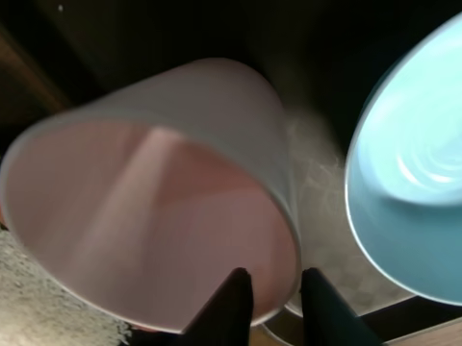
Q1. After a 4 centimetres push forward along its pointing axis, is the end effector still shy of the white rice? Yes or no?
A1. Yes.

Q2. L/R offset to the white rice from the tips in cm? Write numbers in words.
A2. Left eighteen centimetres.

